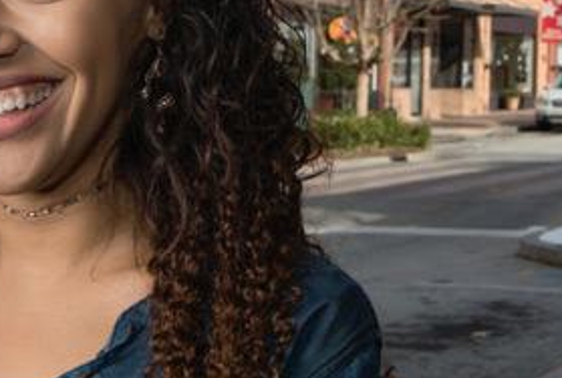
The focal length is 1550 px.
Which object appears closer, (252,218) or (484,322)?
(252,218)

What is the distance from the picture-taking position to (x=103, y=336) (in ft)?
5.84

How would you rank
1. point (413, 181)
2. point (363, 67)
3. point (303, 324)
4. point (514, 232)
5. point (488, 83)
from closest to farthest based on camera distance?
point (303, 324) < point (514, 232) < point (413, 181) < point (363, 67) < point (488, 83)

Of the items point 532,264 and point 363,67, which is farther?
point 363,67

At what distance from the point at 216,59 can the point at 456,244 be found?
563 inches

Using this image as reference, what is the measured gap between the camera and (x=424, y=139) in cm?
3046

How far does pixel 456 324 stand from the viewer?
11023mm

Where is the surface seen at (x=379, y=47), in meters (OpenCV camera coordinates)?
(2.02, -2.91, 31.77)

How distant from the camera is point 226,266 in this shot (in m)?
1.74

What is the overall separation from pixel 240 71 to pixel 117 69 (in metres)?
0.16

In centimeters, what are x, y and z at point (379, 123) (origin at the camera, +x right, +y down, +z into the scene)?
(189, -125, 2966)

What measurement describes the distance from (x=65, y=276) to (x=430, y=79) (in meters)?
43.4

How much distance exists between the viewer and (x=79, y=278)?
1.84 meters

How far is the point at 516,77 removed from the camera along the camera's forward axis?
5098 centimetres

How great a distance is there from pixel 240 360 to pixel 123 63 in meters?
0.40

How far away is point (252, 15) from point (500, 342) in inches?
340

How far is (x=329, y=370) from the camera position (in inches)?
66.3

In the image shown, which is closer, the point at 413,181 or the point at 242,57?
the point at 242,57

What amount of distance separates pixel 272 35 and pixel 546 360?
806 cm

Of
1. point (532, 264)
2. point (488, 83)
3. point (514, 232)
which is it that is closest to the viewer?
point (532, 264)

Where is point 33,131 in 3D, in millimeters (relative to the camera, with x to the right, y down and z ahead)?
(-282, -65, 1775)

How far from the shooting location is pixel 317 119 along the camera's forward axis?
28.6 meters

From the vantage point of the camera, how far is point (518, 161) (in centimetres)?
2892
